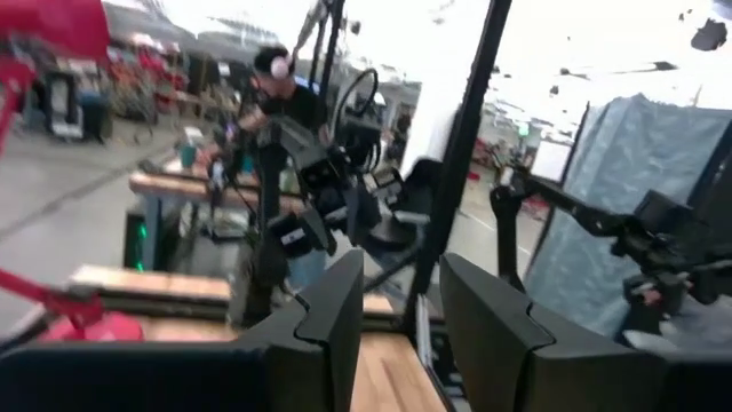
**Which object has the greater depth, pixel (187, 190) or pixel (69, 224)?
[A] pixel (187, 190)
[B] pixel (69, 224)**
B

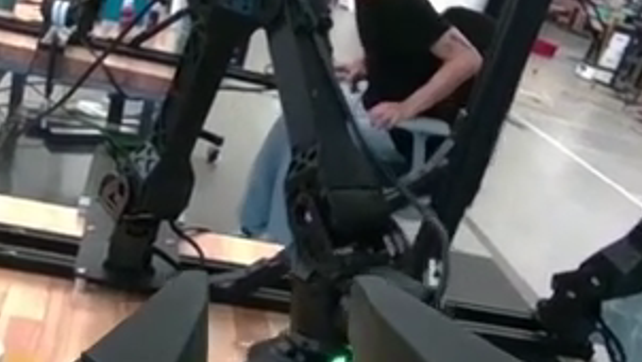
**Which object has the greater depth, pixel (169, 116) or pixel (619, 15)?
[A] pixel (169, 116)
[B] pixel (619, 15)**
B

